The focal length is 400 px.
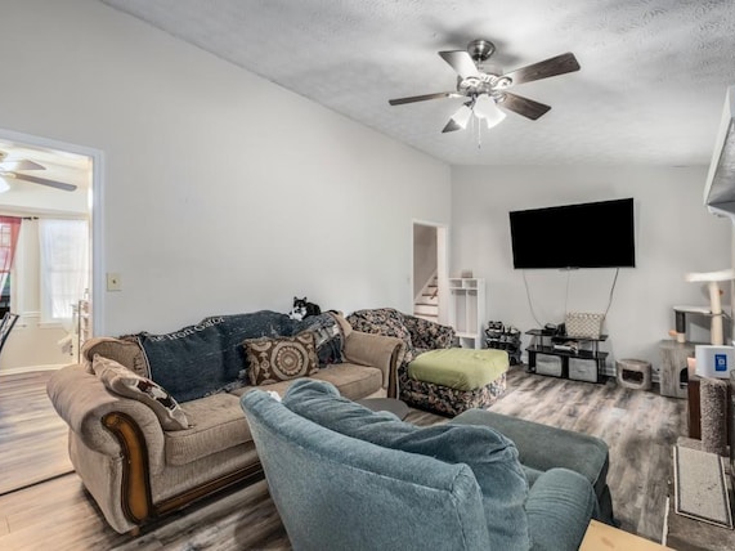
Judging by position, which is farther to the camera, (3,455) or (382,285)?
(382,285)

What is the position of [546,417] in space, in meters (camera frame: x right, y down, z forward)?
(1.59, 1.26, 3.46)

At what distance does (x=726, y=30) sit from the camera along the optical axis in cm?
203

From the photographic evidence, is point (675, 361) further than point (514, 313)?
No

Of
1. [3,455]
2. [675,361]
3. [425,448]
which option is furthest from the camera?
[675,361]

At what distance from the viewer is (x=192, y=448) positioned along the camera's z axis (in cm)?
215

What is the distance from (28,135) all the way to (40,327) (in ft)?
14.2

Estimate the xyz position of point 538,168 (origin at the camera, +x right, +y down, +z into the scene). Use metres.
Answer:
(2.30, -1.44, 5.23)

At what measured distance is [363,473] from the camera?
0.82 meters

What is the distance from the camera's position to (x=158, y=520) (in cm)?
213

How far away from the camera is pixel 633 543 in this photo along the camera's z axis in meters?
1.00

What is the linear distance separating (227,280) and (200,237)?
0.41 m

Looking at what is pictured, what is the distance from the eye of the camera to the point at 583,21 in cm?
219

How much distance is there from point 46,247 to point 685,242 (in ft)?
26.7

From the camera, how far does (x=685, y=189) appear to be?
14.0ft

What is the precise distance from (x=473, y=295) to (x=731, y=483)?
4.32 metres

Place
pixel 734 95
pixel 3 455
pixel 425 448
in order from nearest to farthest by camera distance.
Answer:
pixel 425 448, pixel 734 95, pixel 3 455

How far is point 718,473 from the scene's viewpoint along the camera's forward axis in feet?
5.31

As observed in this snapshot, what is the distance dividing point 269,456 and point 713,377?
2958 millimetres

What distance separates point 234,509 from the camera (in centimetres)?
222

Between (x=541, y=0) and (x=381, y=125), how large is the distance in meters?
2.55

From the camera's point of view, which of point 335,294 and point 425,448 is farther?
point 335,294

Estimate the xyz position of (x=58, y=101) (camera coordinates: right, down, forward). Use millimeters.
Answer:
(-1927, -1091, 2551)
